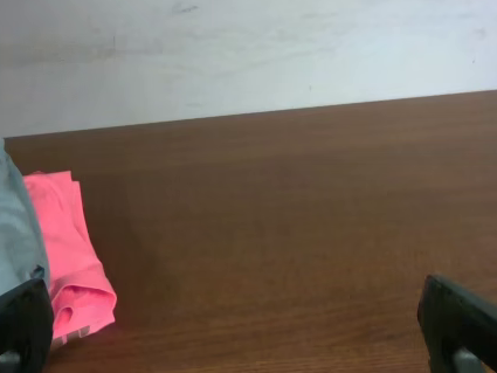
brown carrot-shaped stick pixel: brown carrot-shaped stick not visible
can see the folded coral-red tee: YES
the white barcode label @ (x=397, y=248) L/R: can't see any white barcode label
